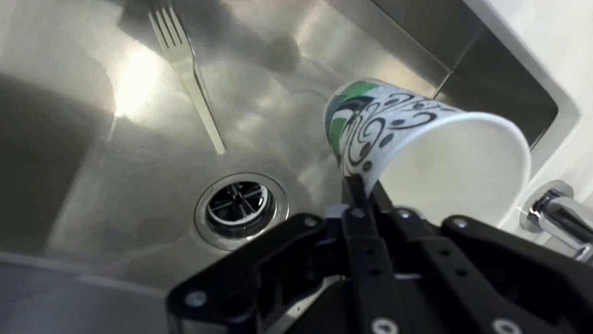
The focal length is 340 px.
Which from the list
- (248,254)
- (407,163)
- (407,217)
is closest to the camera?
(248,254)

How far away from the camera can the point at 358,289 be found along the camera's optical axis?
0.080m

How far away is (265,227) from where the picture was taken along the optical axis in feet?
1.474

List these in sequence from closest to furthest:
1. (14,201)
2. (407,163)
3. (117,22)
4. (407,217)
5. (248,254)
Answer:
1. (248,254)
2. (407,217)
3. (407,163)
4. (117,22)
5. (14,201)

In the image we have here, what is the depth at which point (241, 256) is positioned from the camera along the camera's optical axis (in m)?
0.103

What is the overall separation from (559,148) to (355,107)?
20.9 centimetres

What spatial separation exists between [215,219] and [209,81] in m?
0.187

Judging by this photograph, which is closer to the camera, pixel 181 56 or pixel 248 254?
pixel 248 254

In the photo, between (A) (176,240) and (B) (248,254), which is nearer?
(B) (248,254)

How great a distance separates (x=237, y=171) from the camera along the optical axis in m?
0.396

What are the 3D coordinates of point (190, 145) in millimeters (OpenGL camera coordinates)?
(-116, 24, -363)

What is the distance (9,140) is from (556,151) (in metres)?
0.487

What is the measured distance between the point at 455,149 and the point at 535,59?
110 mm

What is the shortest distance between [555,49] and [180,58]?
11.83 inches

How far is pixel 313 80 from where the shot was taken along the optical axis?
37.1cm

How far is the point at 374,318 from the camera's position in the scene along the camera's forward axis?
7.0cm

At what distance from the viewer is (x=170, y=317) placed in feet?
0.261

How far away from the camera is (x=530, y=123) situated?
1.003 ft

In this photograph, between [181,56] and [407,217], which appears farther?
[181,56]

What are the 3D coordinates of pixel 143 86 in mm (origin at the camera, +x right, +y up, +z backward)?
(-148, 77, -323)

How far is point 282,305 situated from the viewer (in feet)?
0.370

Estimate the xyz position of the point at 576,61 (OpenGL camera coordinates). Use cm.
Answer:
(20.4, 7.9, -25.0)

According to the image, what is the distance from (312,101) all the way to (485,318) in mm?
330
